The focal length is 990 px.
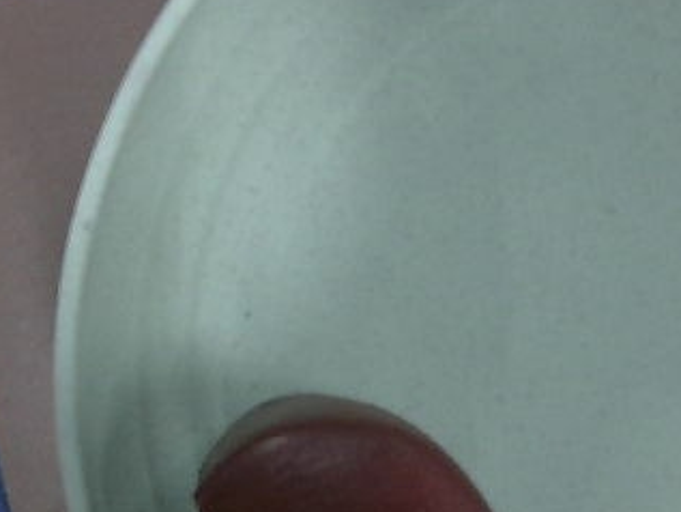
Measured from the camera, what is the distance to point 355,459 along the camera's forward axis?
0.435 ft

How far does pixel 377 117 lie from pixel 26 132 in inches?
2.35

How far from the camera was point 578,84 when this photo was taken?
0.539 feet

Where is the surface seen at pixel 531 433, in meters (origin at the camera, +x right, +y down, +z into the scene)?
(0.032, 0.030, 0.171)

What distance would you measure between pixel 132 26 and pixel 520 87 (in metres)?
0.066

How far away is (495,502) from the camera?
17.2 cm

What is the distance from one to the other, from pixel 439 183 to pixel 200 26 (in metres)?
0.048

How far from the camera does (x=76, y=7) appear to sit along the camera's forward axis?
0.542ft

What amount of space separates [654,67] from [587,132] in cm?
1.5

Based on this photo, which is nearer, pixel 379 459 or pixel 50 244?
pixel 379 459

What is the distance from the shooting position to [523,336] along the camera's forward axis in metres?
0.169

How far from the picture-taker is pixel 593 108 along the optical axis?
0.540ft

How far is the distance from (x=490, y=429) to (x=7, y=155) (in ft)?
0.311

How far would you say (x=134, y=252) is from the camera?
15.1 cm

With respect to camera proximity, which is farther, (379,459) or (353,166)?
(353,166)

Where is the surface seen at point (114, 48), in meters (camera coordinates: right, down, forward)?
(-0.038, -0.035, 0.166)

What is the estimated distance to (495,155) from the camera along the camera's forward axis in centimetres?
16.5

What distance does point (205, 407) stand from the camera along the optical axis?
165 millimetres

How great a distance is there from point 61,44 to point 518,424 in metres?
0.101

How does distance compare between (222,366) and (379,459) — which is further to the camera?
(222,366)

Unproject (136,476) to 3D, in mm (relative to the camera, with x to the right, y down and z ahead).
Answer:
(-33, 35, 157)
